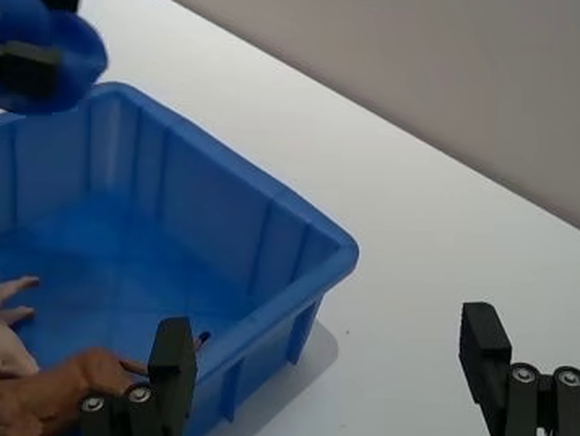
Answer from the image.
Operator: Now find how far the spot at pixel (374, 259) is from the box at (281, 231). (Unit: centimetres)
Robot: About 10.7 centimetres.
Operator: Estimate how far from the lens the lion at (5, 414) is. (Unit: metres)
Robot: About 0.235 metres.
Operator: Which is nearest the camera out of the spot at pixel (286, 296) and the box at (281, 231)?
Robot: The spot at pixel (286, 296).
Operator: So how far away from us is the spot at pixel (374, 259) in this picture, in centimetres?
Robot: About 40.1 centimetres.
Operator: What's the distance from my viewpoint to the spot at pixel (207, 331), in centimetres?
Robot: About 32.4 centimetres.
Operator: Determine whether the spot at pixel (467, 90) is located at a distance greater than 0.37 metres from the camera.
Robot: Yes.
